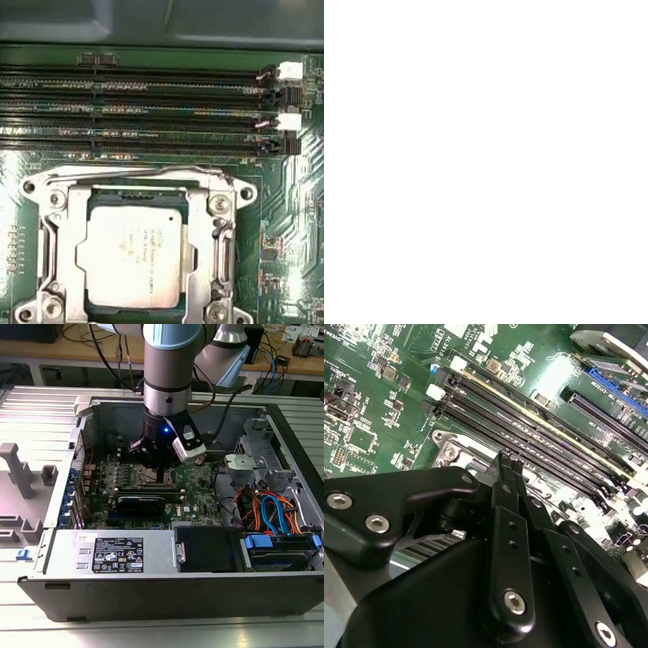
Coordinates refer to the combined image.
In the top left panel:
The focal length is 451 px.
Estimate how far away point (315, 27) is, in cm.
17.4
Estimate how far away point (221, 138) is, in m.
0.193
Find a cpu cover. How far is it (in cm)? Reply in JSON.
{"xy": [137, 186], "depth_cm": 19.1}
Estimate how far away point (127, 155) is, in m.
0.195
